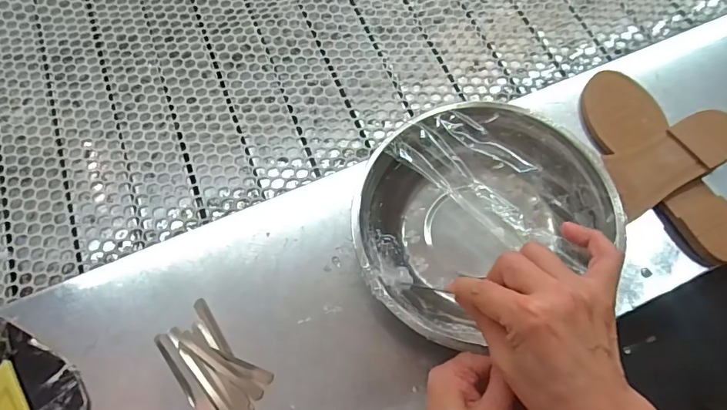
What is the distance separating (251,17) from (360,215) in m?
0.352

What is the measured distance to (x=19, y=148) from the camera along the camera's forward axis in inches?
20.32

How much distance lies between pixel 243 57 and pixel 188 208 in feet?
0.681

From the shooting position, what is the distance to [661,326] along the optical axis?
1.123 m

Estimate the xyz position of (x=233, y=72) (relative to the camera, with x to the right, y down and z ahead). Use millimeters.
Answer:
(-161, -164, 556)

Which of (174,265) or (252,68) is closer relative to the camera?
(174,265)

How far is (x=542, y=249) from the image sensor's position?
1.029ft

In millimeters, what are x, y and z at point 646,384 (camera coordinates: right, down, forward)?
(716, 453, 1133)

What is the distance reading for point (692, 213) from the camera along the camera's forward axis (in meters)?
0.434

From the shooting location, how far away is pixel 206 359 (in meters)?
0.394

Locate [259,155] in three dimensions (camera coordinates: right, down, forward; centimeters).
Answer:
(-11.9, -5.7, 51.2)

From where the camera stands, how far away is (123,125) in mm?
526

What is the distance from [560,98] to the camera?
1.729 feet

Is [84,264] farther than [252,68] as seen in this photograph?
No

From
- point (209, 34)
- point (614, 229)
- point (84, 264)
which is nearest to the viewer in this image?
point (614, 229)

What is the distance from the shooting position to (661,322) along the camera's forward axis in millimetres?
1124

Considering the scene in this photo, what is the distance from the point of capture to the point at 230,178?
1.646 feet

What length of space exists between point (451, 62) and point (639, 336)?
39.13 inches

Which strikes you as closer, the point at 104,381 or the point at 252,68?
the point at 104,381

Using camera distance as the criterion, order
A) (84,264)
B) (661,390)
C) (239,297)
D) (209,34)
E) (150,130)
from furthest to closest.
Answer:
1. (661,390)
2. (209,34)
3. (150,130)
4. (84,264)
5. (239,297)

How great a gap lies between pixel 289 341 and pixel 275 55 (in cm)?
35.4

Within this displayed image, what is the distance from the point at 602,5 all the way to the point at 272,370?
60.4 cm

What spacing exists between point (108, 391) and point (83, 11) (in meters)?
0.489
